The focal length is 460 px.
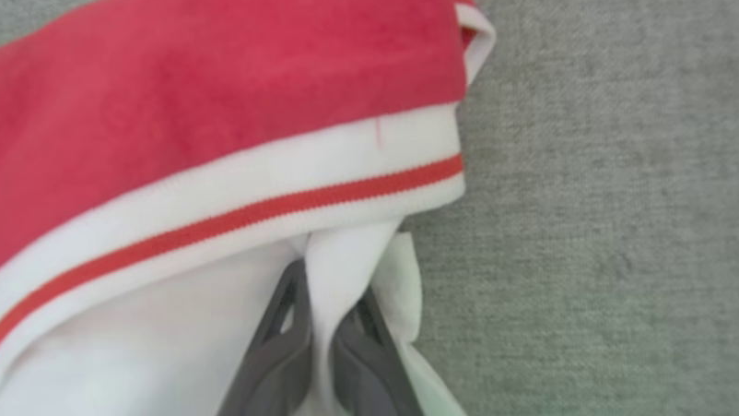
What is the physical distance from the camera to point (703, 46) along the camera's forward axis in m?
0.089

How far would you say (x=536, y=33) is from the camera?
3.66 inches

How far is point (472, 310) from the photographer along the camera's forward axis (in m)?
0.089

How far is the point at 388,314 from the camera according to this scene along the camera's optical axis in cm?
8.8

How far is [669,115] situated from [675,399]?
0.052m

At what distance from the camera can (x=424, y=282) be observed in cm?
9.0

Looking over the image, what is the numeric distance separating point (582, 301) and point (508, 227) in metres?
0.019

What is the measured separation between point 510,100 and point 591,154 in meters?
0.018

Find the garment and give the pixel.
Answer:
[154,89]

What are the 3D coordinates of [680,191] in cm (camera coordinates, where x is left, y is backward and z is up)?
(-5.7, -8.7, 0.3)

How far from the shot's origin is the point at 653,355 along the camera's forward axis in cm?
8.6

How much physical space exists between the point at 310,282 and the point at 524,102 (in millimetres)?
54

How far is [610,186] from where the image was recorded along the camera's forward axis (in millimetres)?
89

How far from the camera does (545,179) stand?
0.295ft

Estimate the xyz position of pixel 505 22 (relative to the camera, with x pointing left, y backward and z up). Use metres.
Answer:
(-0.027, -0.094, 0.037)
